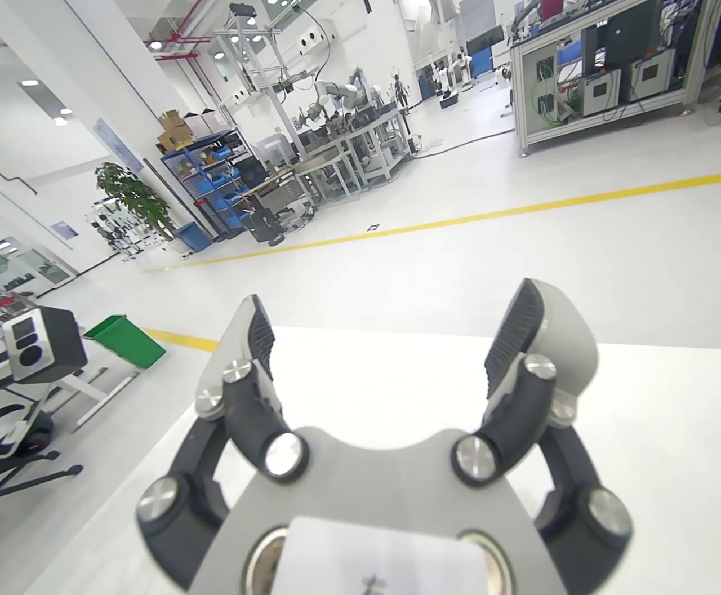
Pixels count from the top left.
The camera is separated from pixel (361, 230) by 2.77 meters.
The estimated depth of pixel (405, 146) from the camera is 4.36 meters.
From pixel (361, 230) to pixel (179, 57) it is 6.84 meters.
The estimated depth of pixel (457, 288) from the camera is 1.50 meters.
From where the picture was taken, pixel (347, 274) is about 2.14 meters away.
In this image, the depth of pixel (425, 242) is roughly 2.05 meters.
